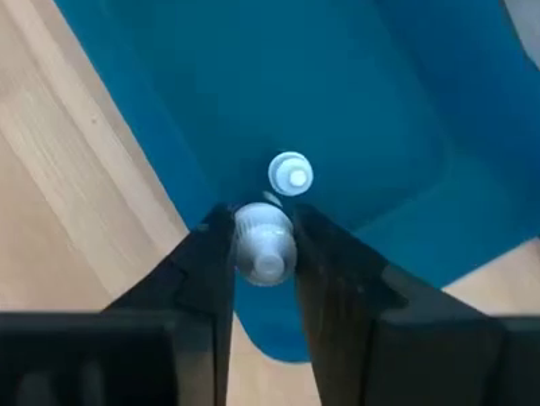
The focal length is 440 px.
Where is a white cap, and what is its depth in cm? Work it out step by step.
Position in the image: (291, 174)
Edges: (280, 153), (300, 193)
Apparent size = sqrt((300 - 280)^2 + (193 - 153)^2) = 45 px
True size ≈ 1.8 cm
Distance = focal length * true size / apparent size = 440 * 1.8 / 45 = 17.6 cm
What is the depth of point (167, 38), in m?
0.202
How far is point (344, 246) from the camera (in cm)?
8.0
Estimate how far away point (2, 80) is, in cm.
20.4
